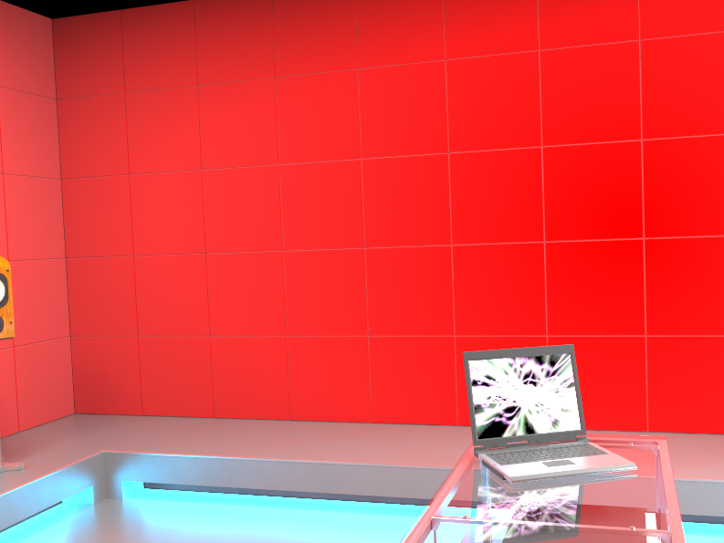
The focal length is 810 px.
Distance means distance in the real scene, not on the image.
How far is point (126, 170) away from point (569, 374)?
3.52 metres

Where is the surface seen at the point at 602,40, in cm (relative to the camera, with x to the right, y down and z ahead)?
(122, -118, 411)

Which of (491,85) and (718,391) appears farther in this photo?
(491,85)

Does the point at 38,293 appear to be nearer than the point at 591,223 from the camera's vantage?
No

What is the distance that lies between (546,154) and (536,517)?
281cm

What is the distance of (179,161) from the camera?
4906 mm

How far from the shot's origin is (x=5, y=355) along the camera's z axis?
468 cm

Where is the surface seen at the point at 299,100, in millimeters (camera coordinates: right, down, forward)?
(-359, -975, 4647)

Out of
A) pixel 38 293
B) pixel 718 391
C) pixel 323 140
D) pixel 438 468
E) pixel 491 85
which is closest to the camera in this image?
pixel 438 468

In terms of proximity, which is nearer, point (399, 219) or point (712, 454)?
point (712, 454)

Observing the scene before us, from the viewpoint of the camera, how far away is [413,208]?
447cm

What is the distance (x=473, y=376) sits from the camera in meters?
2.26

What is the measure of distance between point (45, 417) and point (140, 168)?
163 cm

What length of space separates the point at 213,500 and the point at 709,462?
7.87 ft

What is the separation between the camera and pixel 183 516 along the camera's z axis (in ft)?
12.8

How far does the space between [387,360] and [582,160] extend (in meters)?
1.52

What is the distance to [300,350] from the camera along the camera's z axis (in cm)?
472

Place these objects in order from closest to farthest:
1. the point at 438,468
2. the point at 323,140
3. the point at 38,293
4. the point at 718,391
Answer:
the point at 438,468, the point at 718,391, the point at 323,140, the point at 38,293

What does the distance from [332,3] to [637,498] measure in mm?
3489

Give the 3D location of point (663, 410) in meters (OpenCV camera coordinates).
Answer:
(1.55, 0.71, 4.11)

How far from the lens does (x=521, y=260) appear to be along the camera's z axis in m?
4.29

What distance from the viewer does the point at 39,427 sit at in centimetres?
487

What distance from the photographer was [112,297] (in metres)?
5.11
